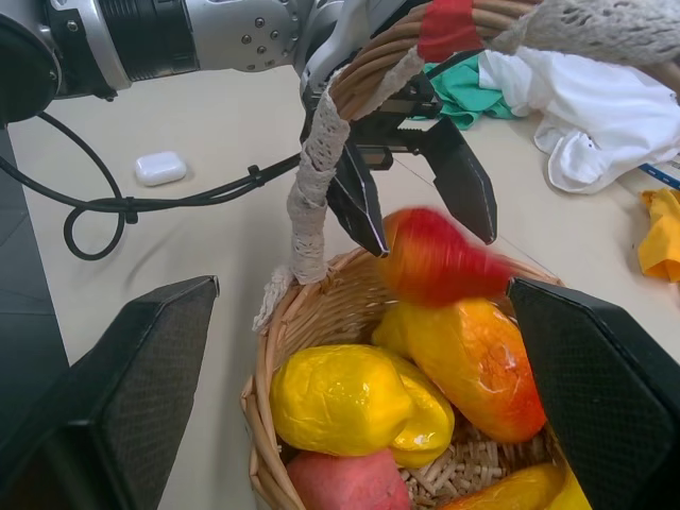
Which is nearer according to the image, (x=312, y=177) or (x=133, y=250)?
(x=312, y=177)

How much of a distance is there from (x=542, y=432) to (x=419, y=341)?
100 mm

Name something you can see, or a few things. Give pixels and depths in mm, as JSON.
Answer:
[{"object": "white case", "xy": [159, 166], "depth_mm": 427}, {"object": "red-tipped mango", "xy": [440, 261], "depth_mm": 200}]

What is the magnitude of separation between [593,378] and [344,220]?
0.137m

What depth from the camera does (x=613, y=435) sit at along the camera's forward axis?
0.064 metres

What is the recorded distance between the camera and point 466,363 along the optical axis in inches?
8.79

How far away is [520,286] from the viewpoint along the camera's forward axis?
94 millimetres

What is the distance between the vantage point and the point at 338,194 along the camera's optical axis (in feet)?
0.614

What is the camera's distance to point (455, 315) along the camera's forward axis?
0.751ft

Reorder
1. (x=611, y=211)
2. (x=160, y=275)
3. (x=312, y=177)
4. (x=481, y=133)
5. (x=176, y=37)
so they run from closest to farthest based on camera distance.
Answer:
(x=312, y=177) < (x=176, y=37) < (x=160, y=275) < (x=611, y=211) < (x=481, y=133)

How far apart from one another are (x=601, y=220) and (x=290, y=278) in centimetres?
39.2

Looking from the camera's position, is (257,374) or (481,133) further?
(481,133)

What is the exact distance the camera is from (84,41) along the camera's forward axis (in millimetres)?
198

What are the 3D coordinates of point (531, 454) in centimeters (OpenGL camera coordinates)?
(12.1, -12.3, -25.2)

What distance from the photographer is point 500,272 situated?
20.3 centimetres

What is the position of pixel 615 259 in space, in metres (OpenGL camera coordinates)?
(0.281, -0.006, -0.411)

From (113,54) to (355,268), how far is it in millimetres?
169

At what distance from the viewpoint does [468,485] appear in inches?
9.66
